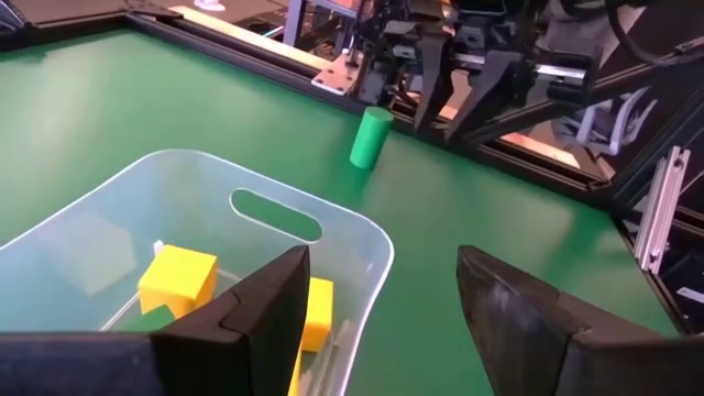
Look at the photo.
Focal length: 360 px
Operator: Tell me: the point at (573,39) or the point at (369,139), which is nearer the camera?
Robot: the point at (573,39)
Operator: Give the range difference of the point at (303,42) relative to the point at (663,261).
Robot: 112.1 centimetres
Operator: Is the point at (249,175) less than 33 centimetres away from where the picture was taken? Reply YES or NO.
Robot: YES
Operator: What's the range from the camera to the point at (245,50)?
Robot: 52.8 centimetres
Operator: depth of the point at (249,70)
Robot: 49.6 centimetres
Operator: What's the spatial distance between the point at (369,139) and the point at (249,70)?
Robot: 23.7 centimetres
